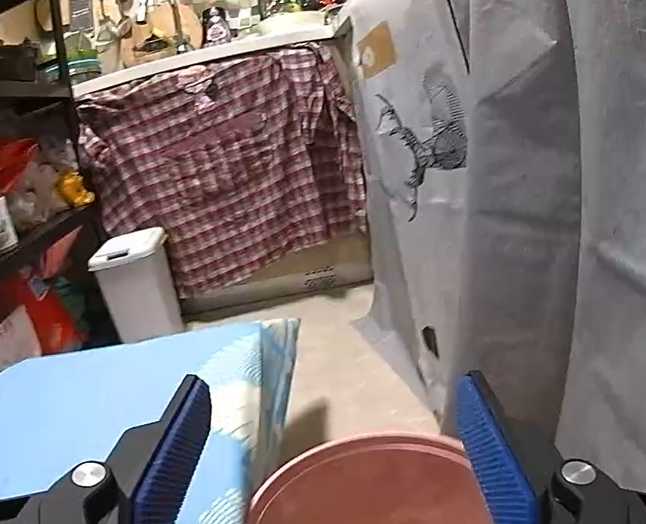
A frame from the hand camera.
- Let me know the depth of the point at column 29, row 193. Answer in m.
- roughly 1.035 meters
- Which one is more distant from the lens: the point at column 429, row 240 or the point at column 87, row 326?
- the point at column 87, row 326
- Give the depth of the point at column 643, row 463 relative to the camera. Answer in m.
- roughly 0.219 meters
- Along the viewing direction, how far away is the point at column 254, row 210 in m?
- roughly 1.373 meters
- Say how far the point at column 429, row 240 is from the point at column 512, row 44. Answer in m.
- roughly 0.333 meters
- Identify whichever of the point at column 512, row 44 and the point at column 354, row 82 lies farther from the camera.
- the point at column 354, row 82
